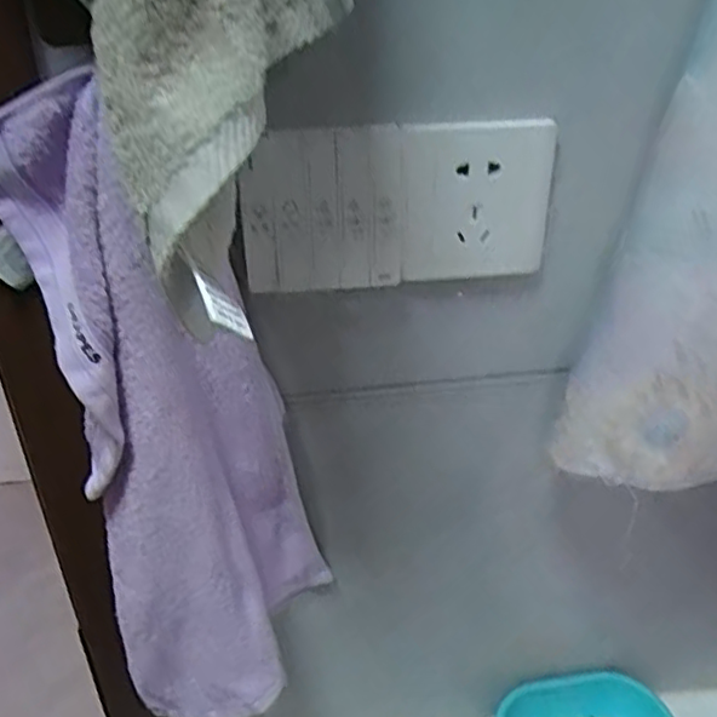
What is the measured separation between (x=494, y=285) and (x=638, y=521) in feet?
0.831

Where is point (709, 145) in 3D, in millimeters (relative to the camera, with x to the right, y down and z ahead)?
(168, -102, 355)

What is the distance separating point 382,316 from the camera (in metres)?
0.431

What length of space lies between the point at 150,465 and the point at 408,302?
0.169 m

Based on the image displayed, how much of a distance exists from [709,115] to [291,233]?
213 millimetres

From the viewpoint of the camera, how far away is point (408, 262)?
416mm

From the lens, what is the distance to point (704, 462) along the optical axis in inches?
16.64

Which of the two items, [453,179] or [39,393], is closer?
[453,179]

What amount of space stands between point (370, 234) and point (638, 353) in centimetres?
15.9

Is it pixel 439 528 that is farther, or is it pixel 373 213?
pixel 439 528

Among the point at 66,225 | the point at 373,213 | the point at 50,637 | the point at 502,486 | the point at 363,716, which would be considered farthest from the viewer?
the point at 50,637

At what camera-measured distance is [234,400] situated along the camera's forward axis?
42.3cm

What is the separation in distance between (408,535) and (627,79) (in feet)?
1.100

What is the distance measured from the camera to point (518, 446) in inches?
19.65

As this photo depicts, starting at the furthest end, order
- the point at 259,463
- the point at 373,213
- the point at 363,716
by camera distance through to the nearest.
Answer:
the point at 363,716
the point at 259,463
the point at 373,213

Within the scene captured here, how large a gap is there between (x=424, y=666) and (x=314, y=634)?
106 millimetres

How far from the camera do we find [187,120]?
0.241m

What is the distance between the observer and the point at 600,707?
63.6 cm

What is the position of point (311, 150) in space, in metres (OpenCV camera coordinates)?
(-0.024, -0.105, 0.374)

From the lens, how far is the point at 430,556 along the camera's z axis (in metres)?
0.562

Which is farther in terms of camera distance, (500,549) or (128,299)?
(500,549)

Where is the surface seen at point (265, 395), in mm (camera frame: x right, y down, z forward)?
(-54, 21, 431)

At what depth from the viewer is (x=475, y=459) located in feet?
1.657
